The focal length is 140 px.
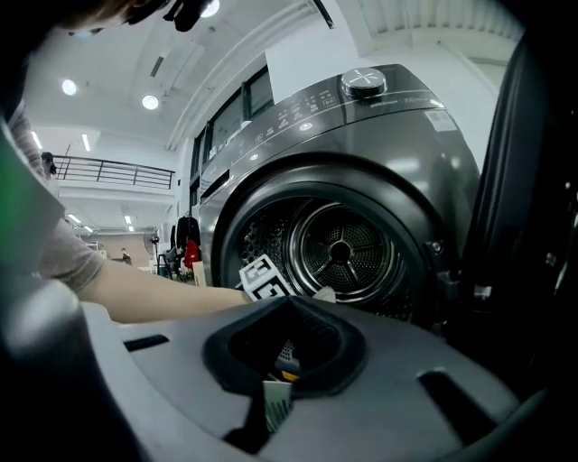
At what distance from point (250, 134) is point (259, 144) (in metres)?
0.05

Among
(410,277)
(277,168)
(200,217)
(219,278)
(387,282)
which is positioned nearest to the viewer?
(410,277)

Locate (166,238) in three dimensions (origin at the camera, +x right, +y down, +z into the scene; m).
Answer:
(-4.124, 0.334, 3.699)

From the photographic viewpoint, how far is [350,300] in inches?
21.74

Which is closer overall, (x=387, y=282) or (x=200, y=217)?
(x=200, y=217)

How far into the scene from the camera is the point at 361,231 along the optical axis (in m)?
0.56

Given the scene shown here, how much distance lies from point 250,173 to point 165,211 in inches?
225.86

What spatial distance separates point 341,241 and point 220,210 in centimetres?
52.6

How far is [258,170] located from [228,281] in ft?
0.90

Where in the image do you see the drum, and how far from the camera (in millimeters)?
[348, 253], 594 millimeters

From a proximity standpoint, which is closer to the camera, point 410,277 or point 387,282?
point 410,277

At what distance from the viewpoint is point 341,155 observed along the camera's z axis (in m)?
0.15

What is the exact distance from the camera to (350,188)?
16.1 centimetres

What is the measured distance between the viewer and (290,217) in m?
0.68

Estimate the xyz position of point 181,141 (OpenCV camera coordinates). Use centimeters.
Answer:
(-409.9, -335.8, 385.2)

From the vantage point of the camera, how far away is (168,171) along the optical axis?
393.1 centimetres

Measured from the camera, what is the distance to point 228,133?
106.37 inches

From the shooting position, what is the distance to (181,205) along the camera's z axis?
335.6 centimetres
